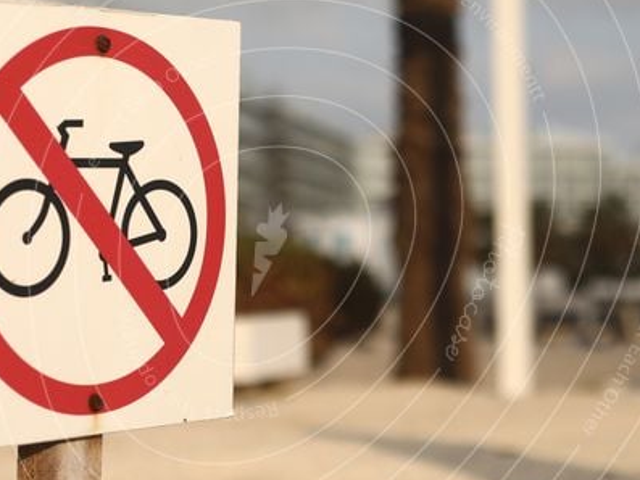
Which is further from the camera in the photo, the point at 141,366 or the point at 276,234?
the point at 276,234

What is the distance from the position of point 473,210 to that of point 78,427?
45.1ft

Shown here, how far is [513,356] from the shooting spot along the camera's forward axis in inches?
596

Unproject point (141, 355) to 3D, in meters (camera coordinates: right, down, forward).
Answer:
(-0.32, 0.21, 2.58)

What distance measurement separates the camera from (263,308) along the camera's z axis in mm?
16734

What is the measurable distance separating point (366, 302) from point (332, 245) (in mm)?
6561

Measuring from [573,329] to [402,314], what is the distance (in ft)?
68.0

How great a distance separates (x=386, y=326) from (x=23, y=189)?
106ft

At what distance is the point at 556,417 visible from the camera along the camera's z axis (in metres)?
12.2

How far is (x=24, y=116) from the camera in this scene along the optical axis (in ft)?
8.08

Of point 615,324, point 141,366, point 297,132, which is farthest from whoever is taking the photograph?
point 297,132

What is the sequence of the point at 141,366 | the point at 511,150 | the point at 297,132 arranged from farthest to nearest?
the point at 297,132 → the point at 511,150 → the point at 141,366

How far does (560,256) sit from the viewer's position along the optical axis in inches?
2266

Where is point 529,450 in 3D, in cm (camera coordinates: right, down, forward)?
(150, 151, 1026)

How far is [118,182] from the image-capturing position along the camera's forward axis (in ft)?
8.40

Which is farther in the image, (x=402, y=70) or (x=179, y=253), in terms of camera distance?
(x=402, y=70)

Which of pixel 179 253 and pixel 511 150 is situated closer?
pixel 179 253

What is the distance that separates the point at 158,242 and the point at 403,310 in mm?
13557

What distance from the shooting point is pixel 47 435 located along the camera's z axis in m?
2.48

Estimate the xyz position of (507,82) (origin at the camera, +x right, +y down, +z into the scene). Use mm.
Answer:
(1988, -1671, 15408)

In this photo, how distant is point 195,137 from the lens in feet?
8.88

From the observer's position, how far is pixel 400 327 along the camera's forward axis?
53.1ft

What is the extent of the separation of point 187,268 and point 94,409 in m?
0.32
